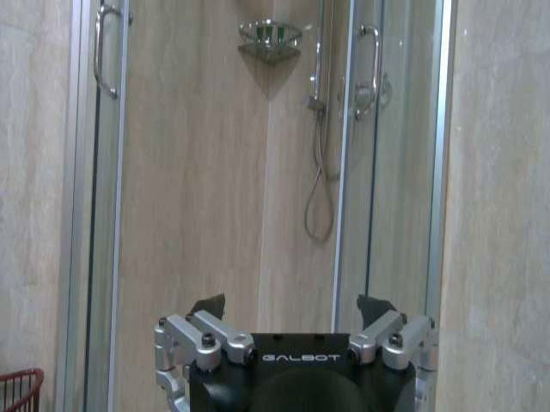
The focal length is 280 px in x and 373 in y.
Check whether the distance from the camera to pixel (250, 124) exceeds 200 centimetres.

no

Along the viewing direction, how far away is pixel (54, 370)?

89.1 centimetres

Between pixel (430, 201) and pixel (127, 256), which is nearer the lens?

pixel (430, 201)

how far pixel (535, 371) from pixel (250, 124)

122.6 centimetres

